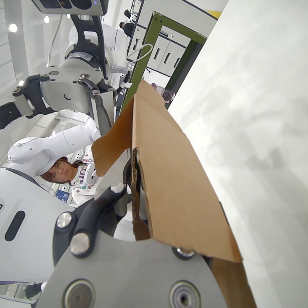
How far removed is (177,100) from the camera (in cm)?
55.7

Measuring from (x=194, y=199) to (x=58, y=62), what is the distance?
7.174m

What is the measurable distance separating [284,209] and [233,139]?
0.460 ft

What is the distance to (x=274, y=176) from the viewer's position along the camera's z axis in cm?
20.1

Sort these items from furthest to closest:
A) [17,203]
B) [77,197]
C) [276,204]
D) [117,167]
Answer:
[77,197] > [17,203] > [276,204] > [117,167]

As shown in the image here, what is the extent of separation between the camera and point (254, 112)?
24.7cm

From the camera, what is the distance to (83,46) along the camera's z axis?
0.167 meters

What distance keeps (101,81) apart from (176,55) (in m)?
1.631

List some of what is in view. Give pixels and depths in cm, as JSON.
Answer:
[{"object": "carton panel", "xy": [172, 186], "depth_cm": 8.7}]

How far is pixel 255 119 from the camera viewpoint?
0.800ft

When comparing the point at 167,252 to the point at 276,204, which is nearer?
the point at 167,252

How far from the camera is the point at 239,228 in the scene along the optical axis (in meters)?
0.232

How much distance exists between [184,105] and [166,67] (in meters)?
1.306

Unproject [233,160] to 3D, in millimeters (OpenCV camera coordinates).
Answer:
(149, 10, 271)

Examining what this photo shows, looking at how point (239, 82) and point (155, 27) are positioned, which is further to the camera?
point (155, 27)

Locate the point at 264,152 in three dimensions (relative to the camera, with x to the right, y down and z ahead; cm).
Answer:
(16.9, -0.2, 22.1)

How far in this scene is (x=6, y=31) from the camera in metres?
2.807

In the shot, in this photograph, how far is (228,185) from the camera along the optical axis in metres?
0.269
